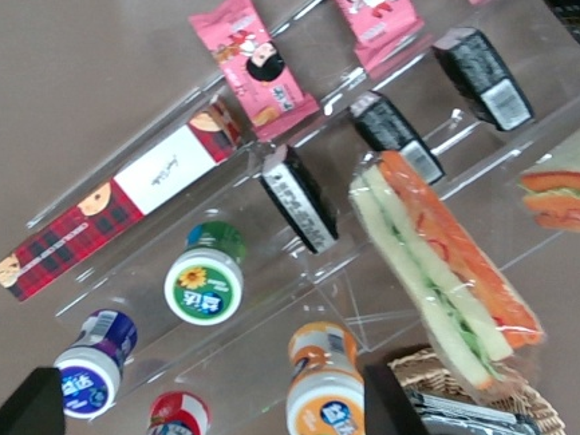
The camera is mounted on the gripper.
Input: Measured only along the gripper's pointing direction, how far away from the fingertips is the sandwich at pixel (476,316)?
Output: 13.3 cm
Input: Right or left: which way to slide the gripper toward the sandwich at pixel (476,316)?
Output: right
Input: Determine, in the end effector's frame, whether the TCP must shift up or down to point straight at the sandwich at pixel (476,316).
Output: down
